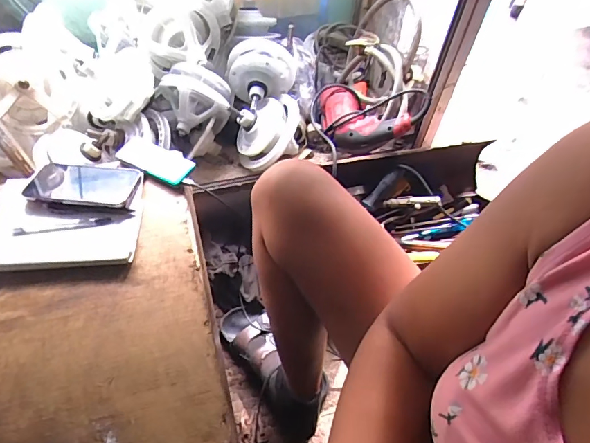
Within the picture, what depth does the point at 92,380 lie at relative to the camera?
0.502 meters

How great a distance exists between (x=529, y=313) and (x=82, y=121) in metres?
0.843

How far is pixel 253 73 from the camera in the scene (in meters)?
0.836

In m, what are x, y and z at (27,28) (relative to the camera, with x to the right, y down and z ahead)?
(-0.494, -0.357, 0.767)

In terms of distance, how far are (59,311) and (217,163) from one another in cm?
44.9

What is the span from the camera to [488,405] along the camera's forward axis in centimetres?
25.4

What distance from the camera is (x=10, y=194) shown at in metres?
0.632

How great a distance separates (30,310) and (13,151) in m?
0.274

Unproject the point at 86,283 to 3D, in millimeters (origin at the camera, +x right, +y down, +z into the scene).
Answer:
(-286, 85, 569)

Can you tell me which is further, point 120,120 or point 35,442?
point 120,120

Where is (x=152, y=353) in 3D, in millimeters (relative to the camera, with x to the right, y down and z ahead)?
(-180, 166, 523)

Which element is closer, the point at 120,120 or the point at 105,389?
the point at 105,389

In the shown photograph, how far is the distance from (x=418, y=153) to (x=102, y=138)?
2.026ft

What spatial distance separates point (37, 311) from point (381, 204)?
61.3 cm

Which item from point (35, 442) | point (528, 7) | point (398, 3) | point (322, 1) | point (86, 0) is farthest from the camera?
point (528, 7)

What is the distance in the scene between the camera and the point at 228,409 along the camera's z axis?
19.31 inches

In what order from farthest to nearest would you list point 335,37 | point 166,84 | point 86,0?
1. point 86,0
2. point 335,37
3. point 166,84

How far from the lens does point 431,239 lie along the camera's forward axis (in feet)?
2.861

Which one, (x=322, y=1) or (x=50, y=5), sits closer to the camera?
(x=50, y=5)

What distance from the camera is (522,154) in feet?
4.127

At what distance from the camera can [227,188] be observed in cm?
84.1

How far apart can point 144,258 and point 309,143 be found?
467 mm

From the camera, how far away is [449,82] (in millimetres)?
749
